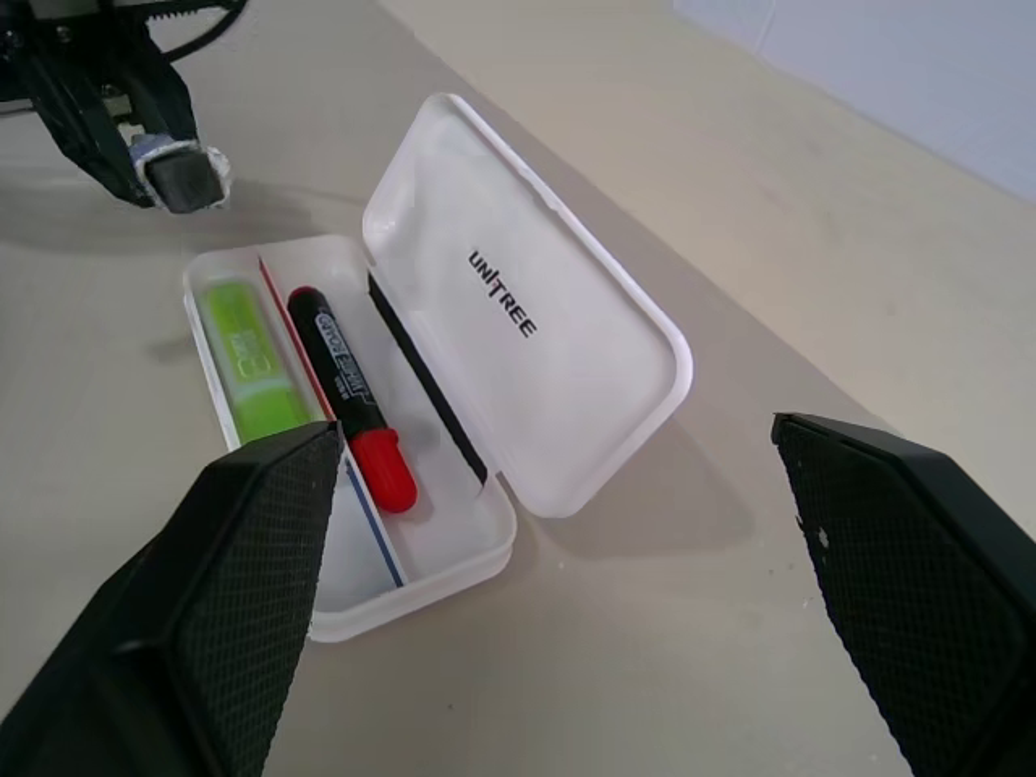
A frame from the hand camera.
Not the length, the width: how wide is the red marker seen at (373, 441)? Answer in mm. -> 17
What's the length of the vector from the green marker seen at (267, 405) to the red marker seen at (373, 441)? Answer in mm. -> 47
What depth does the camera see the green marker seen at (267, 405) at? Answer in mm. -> 262
